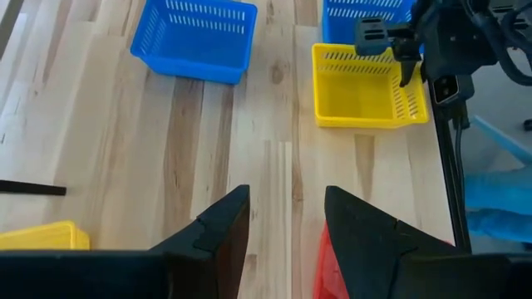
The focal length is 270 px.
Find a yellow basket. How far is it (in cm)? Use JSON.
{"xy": [361, 99], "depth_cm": 42.8}
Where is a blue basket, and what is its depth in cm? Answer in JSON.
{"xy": [193, 41], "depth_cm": 42.7}
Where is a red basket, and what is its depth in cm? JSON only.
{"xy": [329, 285], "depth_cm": 33.7}
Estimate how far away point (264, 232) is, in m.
0.356
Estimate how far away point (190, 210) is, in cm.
35.4
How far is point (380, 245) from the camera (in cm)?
6.6
